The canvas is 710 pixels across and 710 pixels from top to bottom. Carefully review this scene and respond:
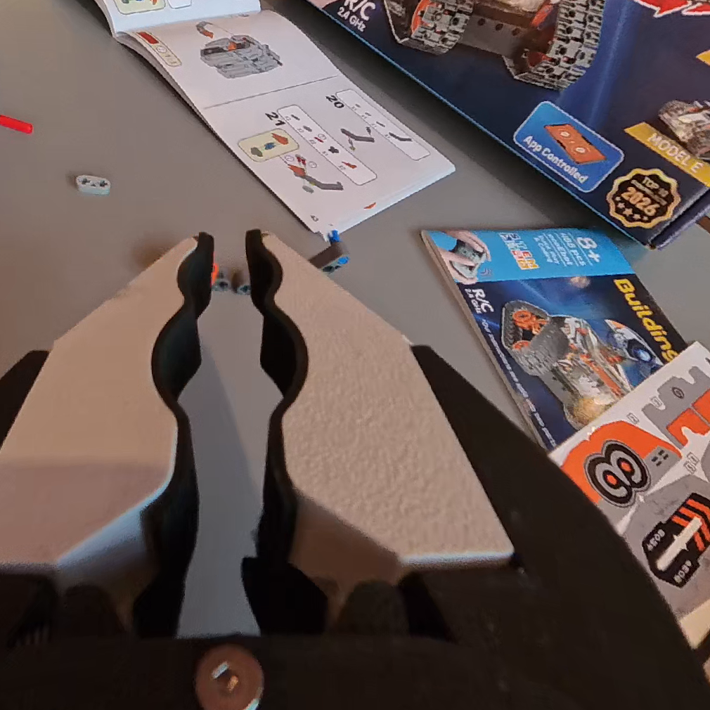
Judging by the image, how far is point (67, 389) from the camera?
0.266 feet

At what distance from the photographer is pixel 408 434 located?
0.085 meters

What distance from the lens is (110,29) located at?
0.302 metres

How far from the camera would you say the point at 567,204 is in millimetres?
381

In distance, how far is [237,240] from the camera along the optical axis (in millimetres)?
254

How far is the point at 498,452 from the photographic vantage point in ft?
0.277

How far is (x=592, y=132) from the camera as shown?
0.330 m

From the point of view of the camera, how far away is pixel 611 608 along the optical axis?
0.070 meters

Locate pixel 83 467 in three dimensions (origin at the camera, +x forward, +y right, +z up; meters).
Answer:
(0.071, -0.036, -0.015)

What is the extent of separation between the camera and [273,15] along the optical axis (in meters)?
0.368

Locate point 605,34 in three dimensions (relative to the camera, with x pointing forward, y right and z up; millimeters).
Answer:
(315, 127, 172)
